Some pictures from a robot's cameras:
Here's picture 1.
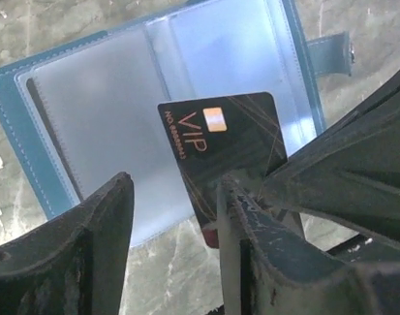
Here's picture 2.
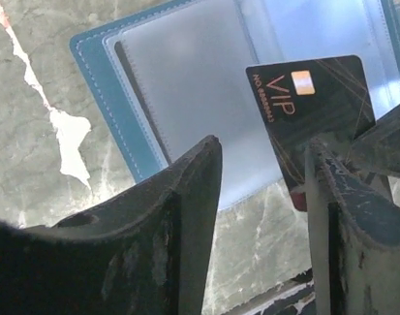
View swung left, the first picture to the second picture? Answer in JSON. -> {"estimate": "yes"}
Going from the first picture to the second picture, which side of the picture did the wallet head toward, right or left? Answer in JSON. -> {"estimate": "right"}
